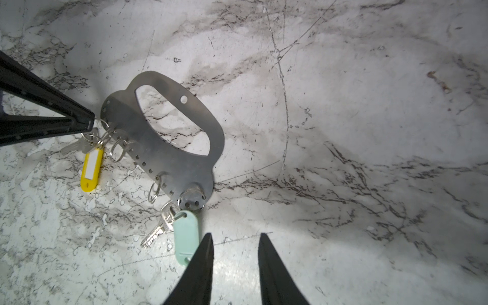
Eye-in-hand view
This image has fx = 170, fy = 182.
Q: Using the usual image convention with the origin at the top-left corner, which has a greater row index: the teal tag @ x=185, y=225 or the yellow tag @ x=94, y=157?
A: the teal tag
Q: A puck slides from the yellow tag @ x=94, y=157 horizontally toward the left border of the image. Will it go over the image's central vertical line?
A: no
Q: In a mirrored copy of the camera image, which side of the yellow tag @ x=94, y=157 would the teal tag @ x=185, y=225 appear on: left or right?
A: left
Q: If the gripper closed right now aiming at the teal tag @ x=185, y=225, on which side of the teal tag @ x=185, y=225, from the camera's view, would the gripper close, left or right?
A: right
